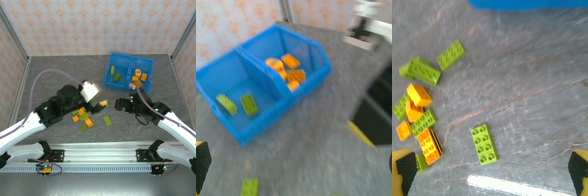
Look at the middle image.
(1) Quick one: is the bin near (262, 126) under 0.2 m wide?
Solution: No.
(2) Nearer to camera: the bin near (262, 126), or the orange bricks near (291, 61)?
Solution: The bin, I think.
(3) I'm wondering how far the orange bricks near (291, 61) is from the bin near (262, 126).
Solution: Best guess: 0.24 m.
